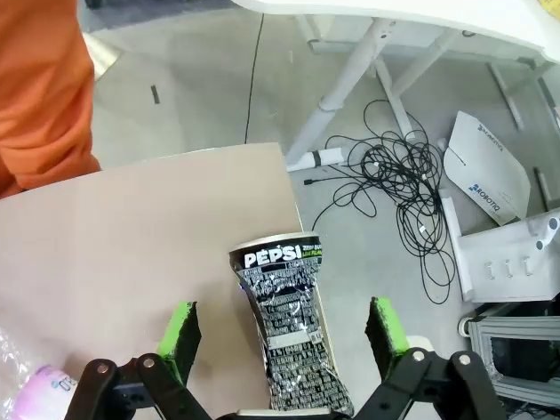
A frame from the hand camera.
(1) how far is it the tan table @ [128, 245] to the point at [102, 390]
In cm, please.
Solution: 12.0 cm
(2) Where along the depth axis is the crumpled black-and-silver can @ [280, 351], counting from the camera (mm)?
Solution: 151 mm
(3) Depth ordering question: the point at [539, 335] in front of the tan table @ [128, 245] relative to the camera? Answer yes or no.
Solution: no
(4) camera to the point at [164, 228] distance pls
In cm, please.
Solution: 19.1 cm
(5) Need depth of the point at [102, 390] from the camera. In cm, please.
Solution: 7.5 cm
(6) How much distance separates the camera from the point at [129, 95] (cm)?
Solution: 108.2 cm
